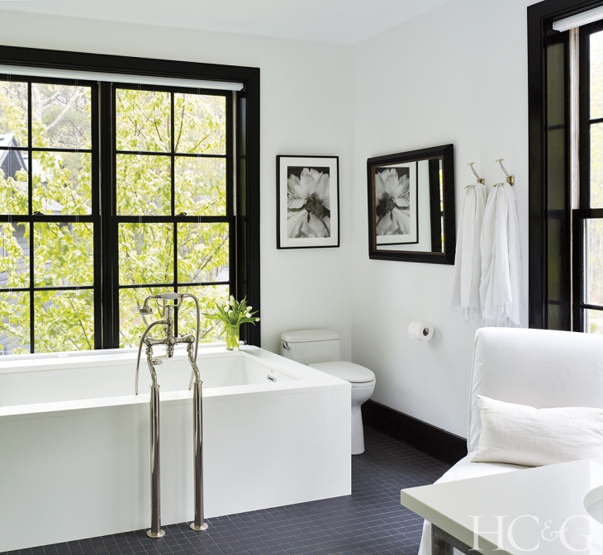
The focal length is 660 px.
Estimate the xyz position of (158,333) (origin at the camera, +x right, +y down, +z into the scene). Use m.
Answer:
(-0.91, 0.35, 4.14)

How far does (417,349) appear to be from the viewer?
392 cm

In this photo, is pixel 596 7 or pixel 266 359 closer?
pixel 596 7

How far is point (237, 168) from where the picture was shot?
4.33 meters

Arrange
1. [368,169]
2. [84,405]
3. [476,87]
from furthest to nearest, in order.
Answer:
[368,169], [476,87], [84,405]

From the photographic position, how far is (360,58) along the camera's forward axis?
4.38 meters

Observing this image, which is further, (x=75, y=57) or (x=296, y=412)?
(x=75, y=57)

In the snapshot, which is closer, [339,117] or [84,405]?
[84,405]

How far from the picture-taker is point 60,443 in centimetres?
271

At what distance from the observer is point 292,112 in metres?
4.31

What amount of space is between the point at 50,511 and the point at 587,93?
2959mm

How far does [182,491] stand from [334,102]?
2.73 m

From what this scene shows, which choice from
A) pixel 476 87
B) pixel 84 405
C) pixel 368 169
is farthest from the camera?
pixel 368 169

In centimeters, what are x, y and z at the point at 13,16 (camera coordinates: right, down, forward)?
(-161, -145, 366)

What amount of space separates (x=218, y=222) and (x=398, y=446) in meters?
1.81

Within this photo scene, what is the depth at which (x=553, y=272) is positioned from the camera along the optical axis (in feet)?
9.98

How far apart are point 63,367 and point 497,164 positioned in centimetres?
254

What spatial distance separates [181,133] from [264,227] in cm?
80

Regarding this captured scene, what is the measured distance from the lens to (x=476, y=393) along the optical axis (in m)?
2.62

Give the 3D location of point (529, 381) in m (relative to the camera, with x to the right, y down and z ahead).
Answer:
(0.87, 0.40, 2.51)

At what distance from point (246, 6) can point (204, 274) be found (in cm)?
165

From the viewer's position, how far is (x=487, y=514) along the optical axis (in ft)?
4.25

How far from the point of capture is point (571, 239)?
3076 millimetres
